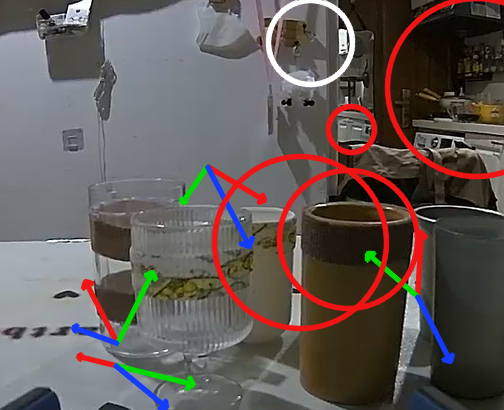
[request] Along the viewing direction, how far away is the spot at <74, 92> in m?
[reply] Its depth is about 1.32 m.
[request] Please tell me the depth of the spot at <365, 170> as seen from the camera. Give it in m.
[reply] The spot at <365, 170> sits about 1.38 m away.
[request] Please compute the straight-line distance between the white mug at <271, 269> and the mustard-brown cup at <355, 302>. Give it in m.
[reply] Around 0.10 m.
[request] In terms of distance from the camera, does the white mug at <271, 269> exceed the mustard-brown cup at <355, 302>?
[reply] Yes.
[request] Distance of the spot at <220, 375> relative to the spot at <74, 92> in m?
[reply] About 1.12 m, straight-line.
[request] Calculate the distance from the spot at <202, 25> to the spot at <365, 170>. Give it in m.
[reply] Just about 0.56 m.
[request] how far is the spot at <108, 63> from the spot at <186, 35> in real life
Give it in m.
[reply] About 0.21 m apart.
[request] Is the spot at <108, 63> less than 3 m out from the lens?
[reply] Yes.
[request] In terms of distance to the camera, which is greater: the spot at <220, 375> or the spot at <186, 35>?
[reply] The spot at <186, 35> is the farther one.
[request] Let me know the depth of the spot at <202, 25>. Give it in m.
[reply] Roughly 1.33 m.
